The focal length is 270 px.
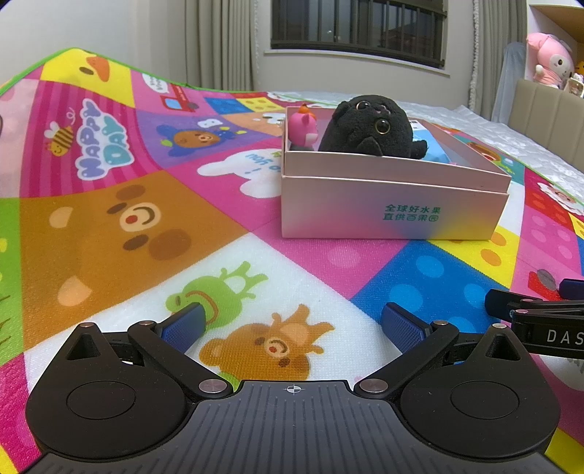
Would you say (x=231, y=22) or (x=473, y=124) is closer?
(x=473, y=124)

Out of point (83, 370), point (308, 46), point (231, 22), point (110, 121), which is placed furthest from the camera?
point (308, 46)

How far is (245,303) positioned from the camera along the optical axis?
15.5 centimetres

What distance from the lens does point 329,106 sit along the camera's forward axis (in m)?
0.703

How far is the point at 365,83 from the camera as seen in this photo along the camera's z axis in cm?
176.7

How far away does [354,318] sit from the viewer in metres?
0.146

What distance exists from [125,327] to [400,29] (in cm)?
242.2

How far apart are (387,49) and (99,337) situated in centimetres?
232.0

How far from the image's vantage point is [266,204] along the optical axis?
0.816ft

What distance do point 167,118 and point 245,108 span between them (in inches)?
8.90

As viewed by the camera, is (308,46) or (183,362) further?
(308,46)

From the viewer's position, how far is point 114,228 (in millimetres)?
217

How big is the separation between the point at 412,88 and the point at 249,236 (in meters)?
2.180

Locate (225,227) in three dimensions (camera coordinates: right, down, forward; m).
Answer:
(-0.054, -0.010, 0.219)

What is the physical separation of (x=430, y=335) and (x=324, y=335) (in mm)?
65

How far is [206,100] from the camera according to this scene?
0.561 meters

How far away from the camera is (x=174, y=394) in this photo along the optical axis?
0.054 metres

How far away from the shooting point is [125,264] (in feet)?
0.591

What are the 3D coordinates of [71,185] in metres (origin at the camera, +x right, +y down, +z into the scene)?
(-0.263, -0.065, 0.243)

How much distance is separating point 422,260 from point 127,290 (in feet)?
0.699

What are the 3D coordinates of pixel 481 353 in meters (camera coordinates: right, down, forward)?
(0.059, 0.035, 0.064)

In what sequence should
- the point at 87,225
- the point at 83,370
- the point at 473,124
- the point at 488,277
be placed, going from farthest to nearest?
1. the point at 473,124
2. the point at 87,225
3. the point at 488,277
4. the point at 83,370
